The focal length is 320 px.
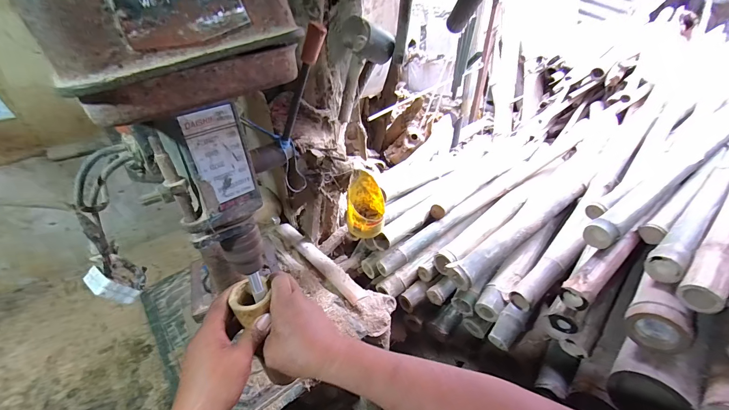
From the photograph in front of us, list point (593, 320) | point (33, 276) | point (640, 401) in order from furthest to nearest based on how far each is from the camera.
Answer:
point (33, 276), point (593, 320), point (640, 401)

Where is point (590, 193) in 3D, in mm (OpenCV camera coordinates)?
(627, -33, 892)

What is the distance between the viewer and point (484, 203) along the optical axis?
1.050 metres

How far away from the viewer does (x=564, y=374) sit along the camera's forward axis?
718 mm

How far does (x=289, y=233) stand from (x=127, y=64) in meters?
0.806

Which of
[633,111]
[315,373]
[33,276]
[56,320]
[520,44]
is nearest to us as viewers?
[315,373]

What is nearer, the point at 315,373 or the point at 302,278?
the point at 315,373

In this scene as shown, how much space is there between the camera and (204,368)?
321mm

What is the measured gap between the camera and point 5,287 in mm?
783

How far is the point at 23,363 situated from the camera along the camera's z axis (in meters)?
0.635

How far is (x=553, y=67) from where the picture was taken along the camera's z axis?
174.3 cm

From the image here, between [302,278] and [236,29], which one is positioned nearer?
[236,29]

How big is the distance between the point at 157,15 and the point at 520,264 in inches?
33.63

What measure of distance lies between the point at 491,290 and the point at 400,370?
1.635 feet

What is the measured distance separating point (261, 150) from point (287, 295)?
0.562ft

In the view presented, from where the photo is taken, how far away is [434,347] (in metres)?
0.875

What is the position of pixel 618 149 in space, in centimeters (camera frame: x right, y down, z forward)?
(83.4, -18.3, 105.5)

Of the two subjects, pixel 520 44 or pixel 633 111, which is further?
pixel 520 44

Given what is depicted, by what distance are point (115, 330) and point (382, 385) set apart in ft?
2.198

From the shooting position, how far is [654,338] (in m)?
0.496

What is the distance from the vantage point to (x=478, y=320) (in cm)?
77.9

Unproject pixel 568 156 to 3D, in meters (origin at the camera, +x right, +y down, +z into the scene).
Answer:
(0.924, -0.222, 1.456)

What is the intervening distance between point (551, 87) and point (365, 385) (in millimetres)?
1954
